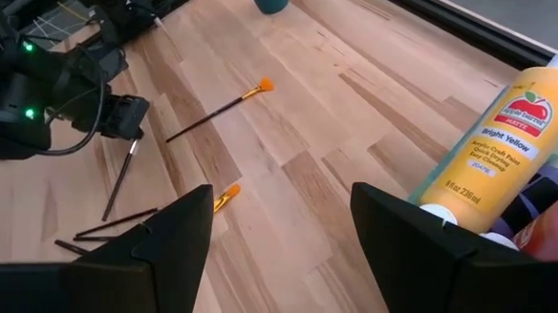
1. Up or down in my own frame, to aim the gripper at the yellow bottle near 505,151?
Down
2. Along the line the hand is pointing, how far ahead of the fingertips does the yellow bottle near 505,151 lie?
Around 10.7 centimetres
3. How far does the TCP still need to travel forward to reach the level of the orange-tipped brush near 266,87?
Around 35.3 centimetres
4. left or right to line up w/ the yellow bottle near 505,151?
Right
